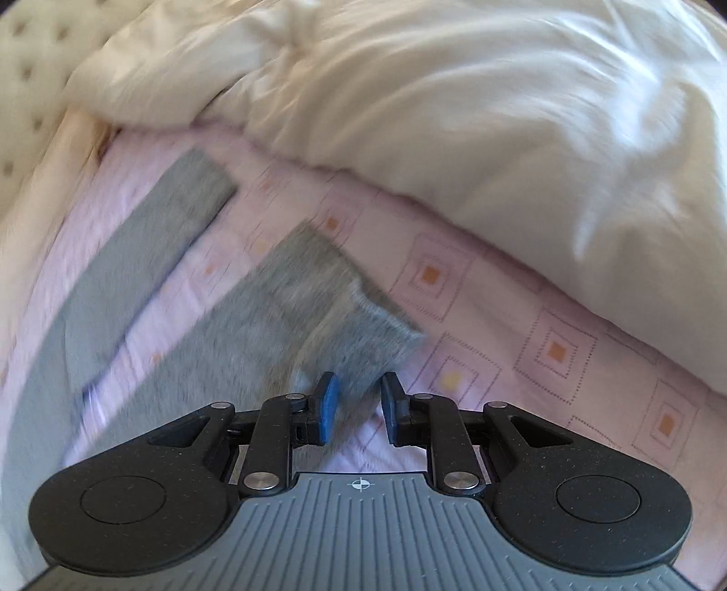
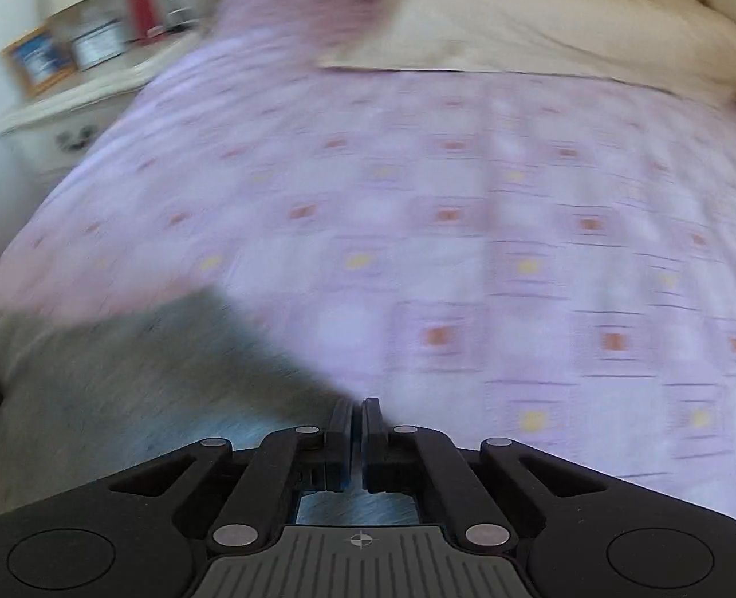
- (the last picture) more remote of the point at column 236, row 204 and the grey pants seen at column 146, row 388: the point at column 236, row 204
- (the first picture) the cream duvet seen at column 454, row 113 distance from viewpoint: 13 cm
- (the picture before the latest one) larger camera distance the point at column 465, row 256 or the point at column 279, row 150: the point at column 279, row 150
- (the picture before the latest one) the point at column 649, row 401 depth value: 12 cm
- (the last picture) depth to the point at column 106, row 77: 62 cm
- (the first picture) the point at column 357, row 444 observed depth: 14 cm
